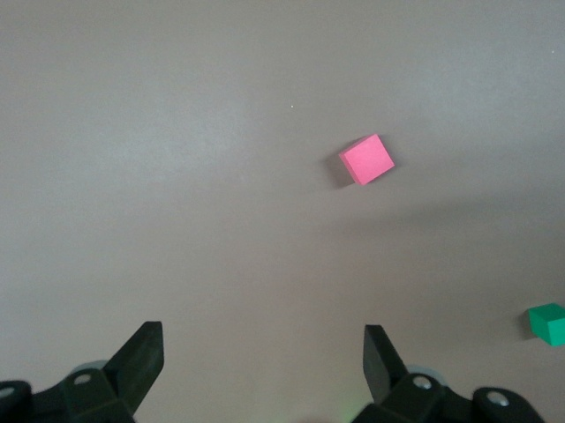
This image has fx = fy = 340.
Query: The green cube at column 549, row 323: more than 400 mm from the lens or not?
Result: yes
Query: what is distance of the pink cube at column 368, row 159 to the camera
Result: approx. 535 mm
Query: In the actual world, the pink cube at column 368, row 159 is how far from the point at column 278, row 44?
Result: approx. 242 mm
Query: Estimate the distance from the camera to the point at column 278, row 44.
Result: approx. 563 mm
Query: Let me know the depth of the point at column 505, row 103.
Result: approx. 570 mm
Query: The point at column 93, row 279 — depth?
Result: approx. 649 mm
Query: For this image, determine the depth of the point at column 127, row 262.
Result: approx. 640 mm
Query: Give me the depth of the point at column 546, row 70.
Result: approx. 559 mm
